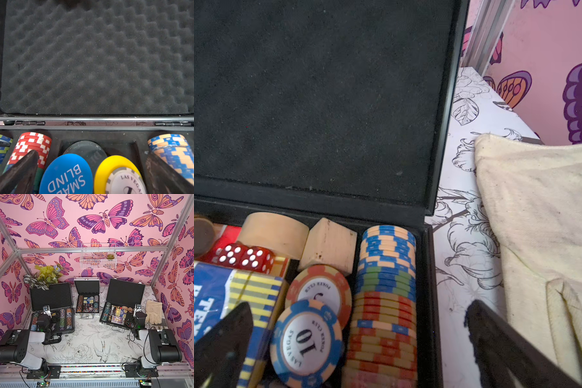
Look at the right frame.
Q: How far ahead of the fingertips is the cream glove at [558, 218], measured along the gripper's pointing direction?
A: 9.4cm
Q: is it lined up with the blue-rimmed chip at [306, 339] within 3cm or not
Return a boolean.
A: false
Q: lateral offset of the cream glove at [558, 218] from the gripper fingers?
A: right: 16.8cm
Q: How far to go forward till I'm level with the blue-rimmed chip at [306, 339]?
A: 1.0cm
